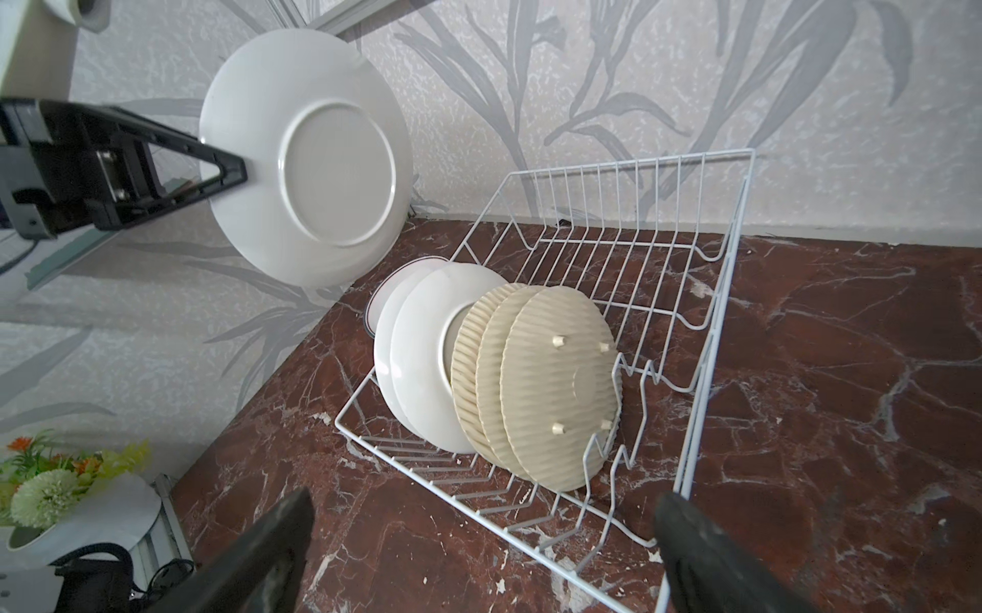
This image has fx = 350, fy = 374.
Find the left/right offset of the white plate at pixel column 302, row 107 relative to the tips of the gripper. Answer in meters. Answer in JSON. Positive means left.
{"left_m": 0.136}

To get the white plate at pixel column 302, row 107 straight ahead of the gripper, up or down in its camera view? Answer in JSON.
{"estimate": "up"}

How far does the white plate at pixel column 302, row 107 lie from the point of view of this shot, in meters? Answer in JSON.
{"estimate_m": 0.258}

